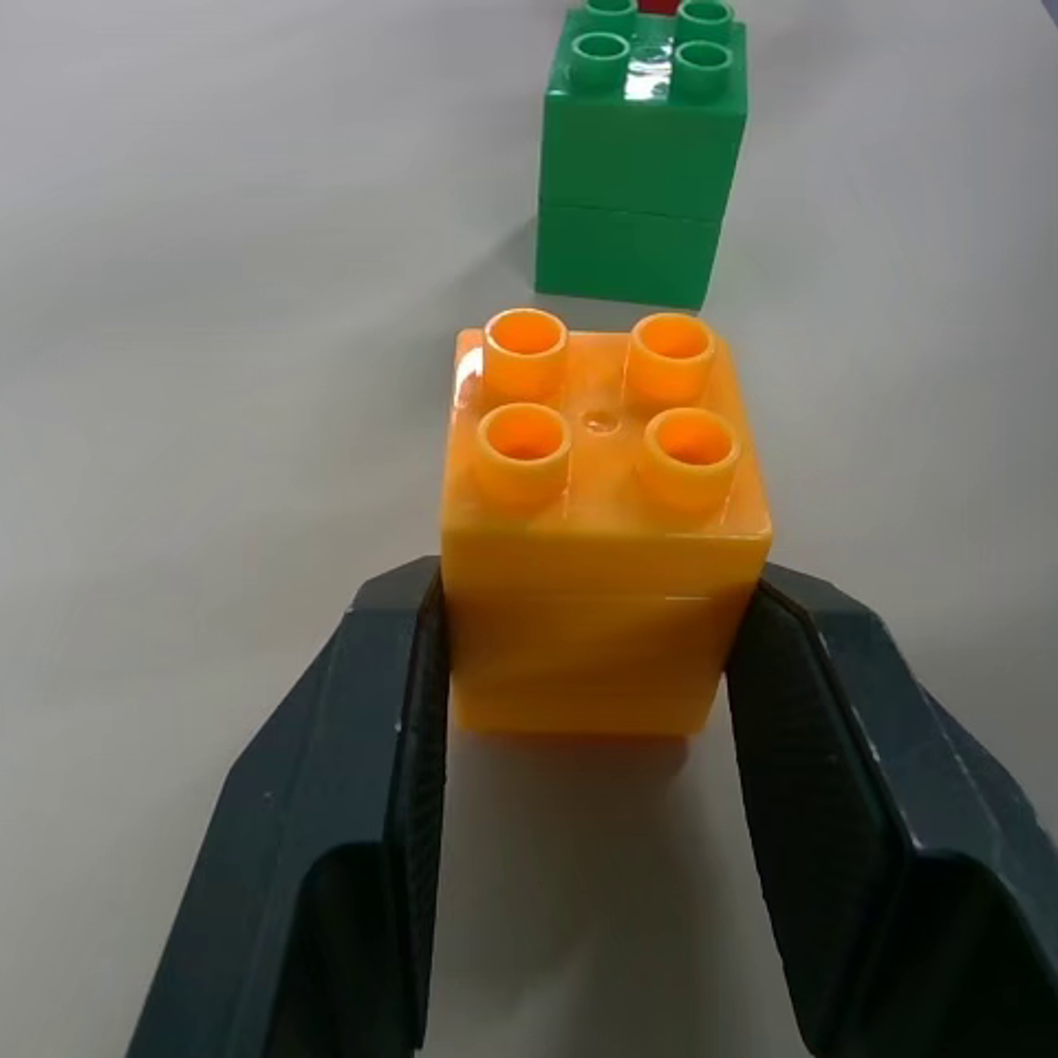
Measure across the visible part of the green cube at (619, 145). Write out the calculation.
Actual span ≈ 3.5 cm
Opposite edges: (542, 136), (737, 160)
Span in the image = √((737 − 542)² + (160 − 136)²) = 196 px
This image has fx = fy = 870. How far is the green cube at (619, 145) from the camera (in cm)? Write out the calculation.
Distance from the camera = focal length × actual span ÷ span in the image = 870 × 3.5 ÷ 196 = 15.5 cm
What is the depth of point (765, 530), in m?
0.084
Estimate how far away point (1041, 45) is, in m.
0.253
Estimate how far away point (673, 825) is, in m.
0.101
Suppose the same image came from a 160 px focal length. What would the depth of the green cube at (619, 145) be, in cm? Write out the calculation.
Distance from the camera = focal length × actual span ÷ span in the image = 160 × 3.5 ÷ 196 = 2.9 cm
